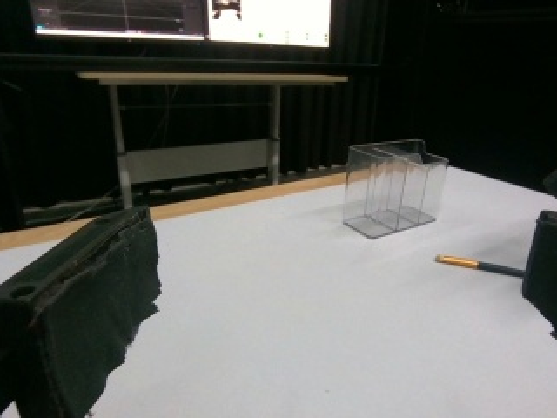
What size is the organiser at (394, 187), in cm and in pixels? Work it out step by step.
Real size ≈ 12.5 cm
Edge pixels: (395, 141), (395, 232)
Size in the image = 232 − 141 = 91 px
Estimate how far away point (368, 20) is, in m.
2.258
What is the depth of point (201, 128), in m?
2.092
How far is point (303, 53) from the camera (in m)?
2.076
